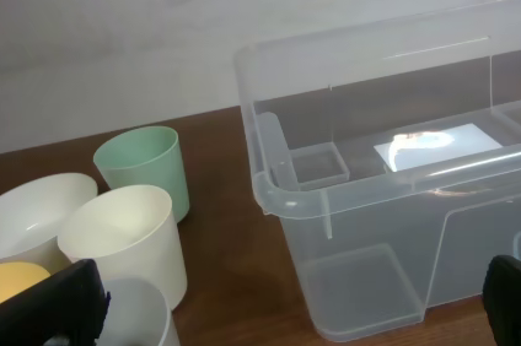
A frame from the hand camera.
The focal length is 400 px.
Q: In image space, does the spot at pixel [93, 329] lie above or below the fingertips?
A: below
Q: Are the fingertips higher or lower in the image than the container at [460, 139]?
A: lower
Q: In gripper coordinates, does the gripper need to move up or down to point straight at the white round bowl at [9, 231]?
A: down
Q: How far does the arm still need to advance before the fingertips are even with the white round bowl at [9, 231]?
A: approximately 244 millimetres
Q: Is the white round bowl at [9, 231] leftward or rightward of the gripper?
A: left
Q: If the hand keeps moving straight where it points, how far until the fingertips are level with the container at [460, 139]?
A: approximately 331 millimetres
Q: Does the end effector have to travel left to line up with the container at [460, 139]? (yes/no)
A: no
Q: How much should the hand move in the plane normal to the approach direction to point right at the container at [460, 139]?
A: right 180 millimetres, down 125 millimetres
